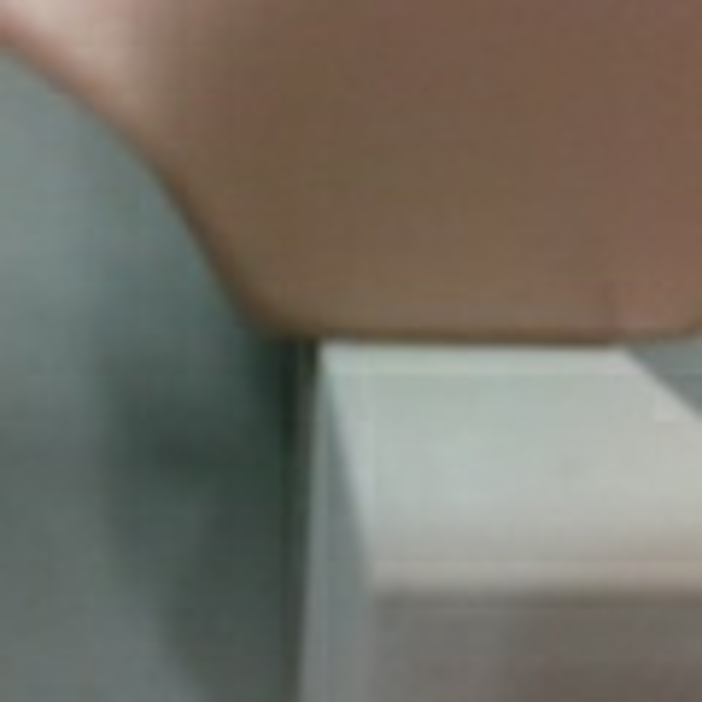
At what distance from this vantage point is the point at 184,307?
7.0 centimetres

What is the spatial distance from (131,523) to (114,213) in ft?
0.09

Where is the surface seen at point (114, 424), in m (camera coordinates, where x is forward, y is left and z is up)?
(0.073, 0.022, -0.004)

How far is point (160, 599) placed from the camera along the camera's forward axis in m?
0.08

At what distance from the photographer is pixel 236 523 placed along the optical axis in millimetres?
77

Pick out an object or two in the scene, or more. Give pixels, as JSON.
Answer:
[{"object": "pan", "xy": [412, 160]}]

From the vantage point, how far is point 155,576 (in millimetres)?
78

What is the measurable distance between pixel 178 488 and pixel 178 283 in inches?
0.70

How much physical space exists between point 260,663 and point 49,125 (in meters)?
0.05

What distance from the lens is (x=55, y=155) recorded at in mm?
65

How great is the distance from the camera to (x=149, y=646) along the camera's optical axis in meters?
0.08

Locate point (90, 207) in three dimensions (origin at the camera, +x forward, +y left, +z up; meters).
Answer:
(0.067, 0.022, 0.013)

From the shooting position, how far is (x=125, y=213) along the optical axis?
0.07 meters

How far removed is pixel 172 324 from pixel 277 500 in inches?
0.70

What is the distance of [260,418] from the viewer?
0.07 metres
